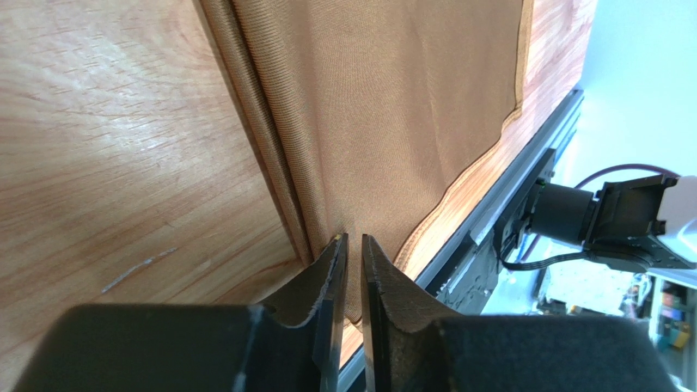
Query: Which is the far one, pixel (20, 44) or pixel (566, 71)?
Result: Pixel (566, 71).
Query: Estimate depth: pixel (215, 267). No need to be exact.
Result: 11 cm.
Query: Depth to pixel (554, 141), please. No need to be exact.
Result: 49 cm.
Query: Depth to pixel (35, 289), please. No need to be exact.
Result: 7 cm.
